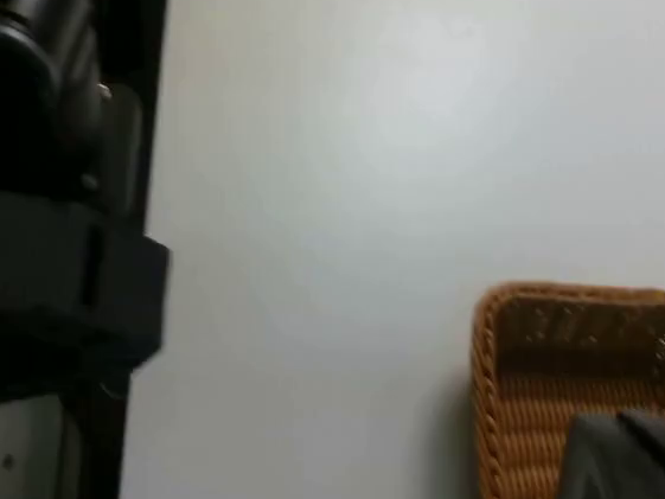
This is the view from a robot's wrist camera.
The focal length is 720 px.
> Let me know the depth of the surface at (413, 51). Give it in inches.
25.1 in.
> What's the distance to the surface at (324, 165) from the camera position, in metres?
About 0.571 m.
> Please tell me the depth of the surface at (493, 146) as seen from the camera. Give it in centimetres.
Roughly 61.1 cm.
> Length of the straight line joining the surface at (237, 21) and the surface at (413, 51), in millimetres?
It's about 152 mm.
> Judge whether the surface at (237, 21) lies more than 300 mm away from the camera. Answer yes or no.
yes
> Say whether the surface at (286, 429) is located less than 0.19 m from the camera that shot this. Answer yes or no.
no
